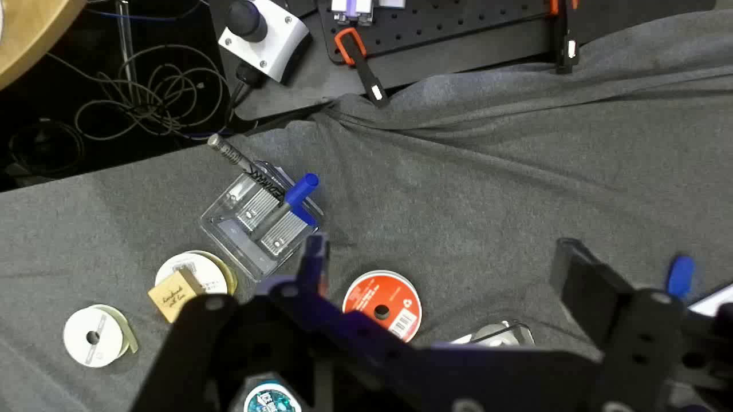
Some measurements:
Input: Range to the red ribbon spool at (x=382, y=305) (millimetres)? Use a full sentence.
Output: The distance from the camera to the red ribbon spool at (x=382, y=305) is 547 mm.
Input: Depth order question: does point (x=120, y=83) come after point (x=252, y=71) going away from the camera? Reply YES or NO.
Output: YES
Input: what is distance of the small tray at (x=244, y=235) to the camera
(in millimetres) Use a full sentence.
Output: In camera coordinates, the small tray at (x=244, y=235) has a depth of 537 mm.
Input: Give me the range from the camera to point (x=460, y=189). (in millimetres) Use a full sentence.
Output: The depth at point (x=460, y=189) is 545 mm.
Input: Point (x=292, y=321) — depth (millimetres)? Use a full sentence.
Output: Point (x=292, y=321) sits 103 mm from the camera.
